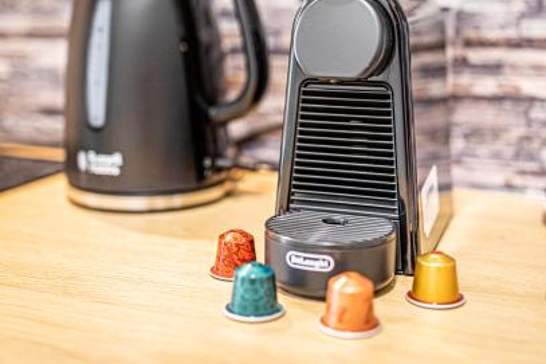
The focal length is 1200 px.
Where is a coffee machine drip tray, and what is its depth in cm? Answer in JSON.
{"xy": [329, 249], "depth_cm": 74.0}
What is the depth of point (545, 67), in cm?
101.3
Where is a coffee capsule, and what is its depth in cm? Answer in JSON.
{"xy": [349, 306], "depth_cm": 71.0}
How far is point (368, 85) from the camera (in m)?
0.80
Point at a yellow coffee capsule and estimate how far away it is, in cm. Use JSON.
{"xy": [435, 282], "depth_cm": 75.4}
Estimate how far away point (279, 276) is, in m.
0.76
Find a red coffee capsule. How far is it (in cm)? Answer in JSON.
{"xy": [232, 253], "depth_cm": 80.0}
